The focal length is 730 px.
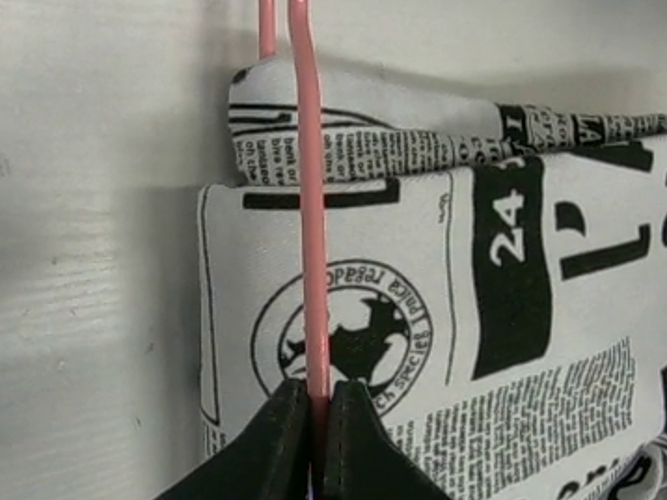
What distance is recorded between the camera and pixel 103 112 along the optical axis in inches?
7.11

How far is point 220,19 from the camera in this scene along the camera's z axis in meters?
0.198

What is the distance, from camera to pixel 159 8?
186 millimetres

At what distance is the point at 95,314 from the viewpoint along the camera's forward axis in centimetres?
18.7

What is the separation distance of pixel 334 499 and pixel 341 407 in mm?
39

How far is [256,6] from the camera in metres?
0.205

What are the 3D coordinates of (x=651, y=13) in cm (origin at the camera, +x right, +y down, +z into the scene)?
(15.5, -11.4, 36.1)

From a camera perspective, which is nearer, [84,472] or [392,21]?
[84,472]

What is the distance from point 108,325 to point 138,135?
0.162 ft

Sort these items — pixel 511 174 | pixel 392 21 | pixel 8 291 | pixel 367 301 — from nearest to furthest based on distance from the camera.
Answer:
pixel 8 291 → pixel 367 301 → pixel 511 174 → pixel 392 21

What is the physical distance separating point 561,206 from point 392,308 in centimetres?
7.2

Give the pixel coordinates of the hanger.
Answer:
(302, 140)

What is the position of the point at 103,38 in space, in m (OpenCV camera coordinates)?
(-0.054, -0.050, 0.177)

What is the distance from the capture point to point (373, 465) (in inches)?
3.71

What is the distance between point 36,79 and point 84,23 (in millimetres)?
18

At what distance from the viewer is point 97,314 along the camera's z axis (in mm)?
188

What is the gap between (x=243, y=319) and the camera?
178 mm

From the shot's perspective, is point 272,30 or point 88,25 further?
point 272,30

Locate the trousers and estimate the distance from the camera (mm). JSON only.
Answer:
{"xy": [530, 290], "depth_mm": 228}
